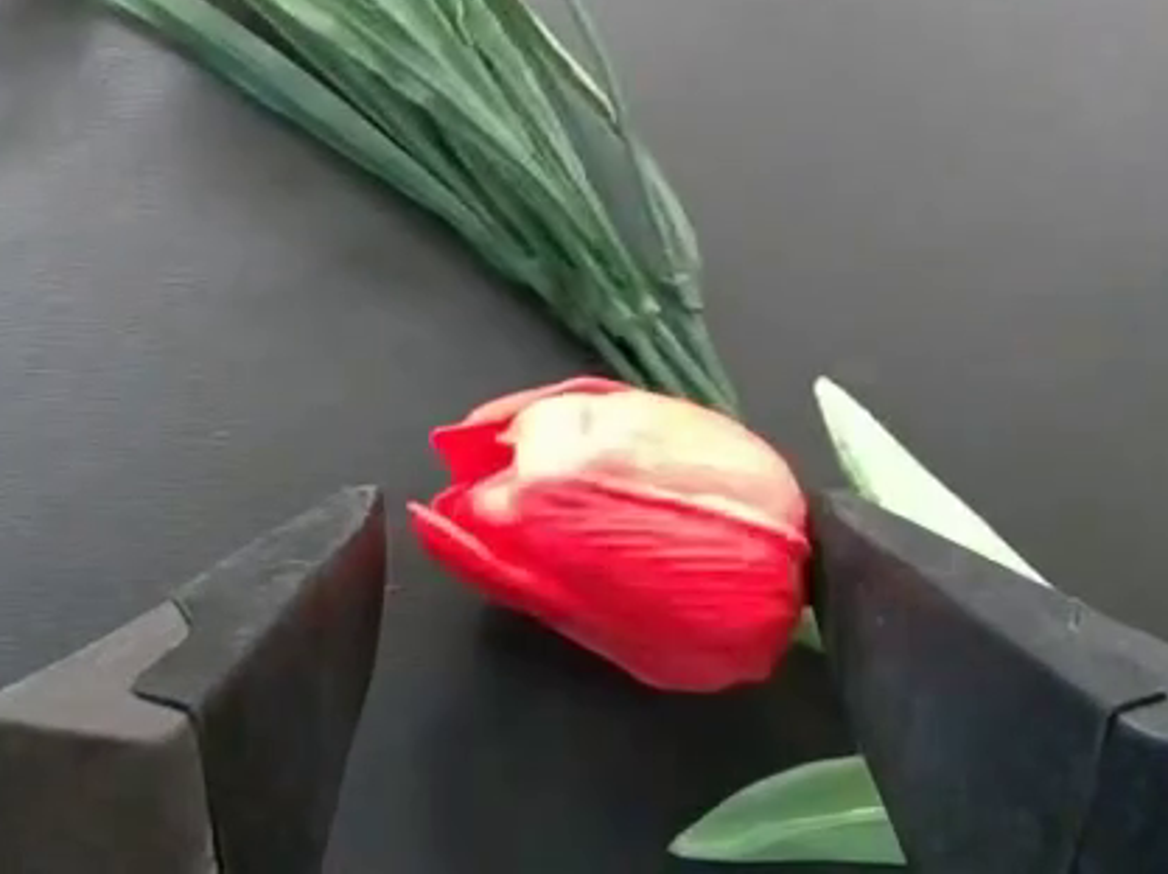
Prompt: How big is the red tulip at (614,514) along its longest side? [metres] Roughly is fine.
Response: 0.05

Prompt: From the camera, how far is the red tulip at (614,514)? [metres] Roughly is fine.
Response: 0.10

Prompt: In the real world, how wide is the red tulip at (614,514)? [metres] Roughly is fine.
Response: 0.03

